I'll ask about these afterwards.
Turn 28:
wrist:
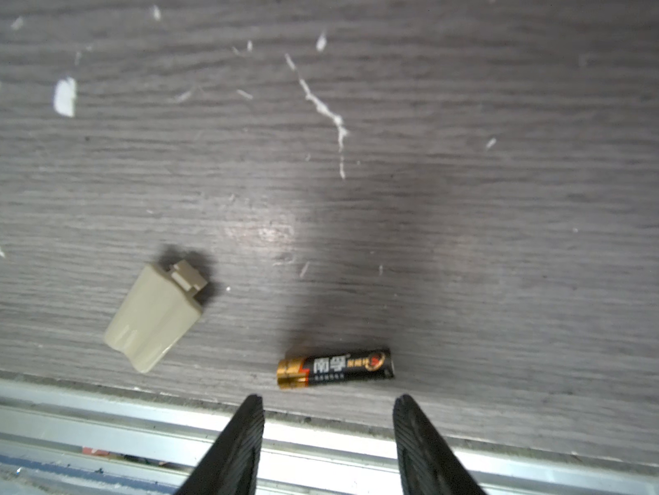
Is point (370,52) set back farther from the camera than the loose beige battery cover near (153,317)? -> no
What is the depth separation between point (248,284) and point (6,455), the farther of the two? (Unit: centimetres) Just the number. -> 6.8
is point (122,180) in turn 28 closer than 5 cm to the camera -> no
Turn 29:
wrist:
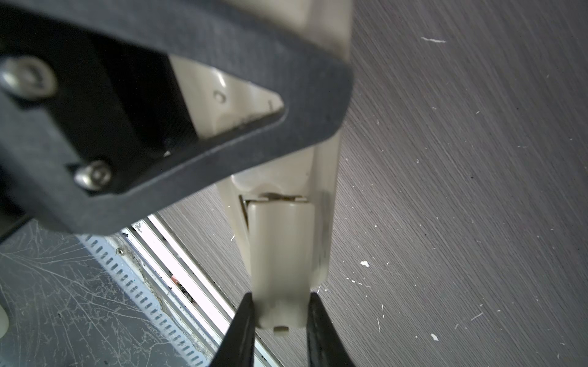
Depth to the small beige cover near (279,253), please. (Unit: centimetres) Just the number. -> 7.8
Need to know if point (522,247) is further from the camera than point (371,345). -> no
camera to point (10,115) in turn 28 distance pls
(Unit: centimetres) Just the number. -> 8.7
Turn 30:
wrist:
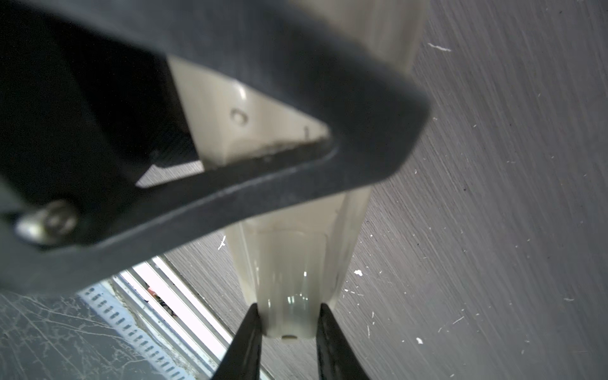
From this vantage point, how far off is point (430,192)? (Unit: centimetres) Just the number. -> 24.2
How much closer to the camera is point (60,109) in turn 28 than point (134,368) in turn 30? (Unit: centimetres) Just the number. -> 23.0
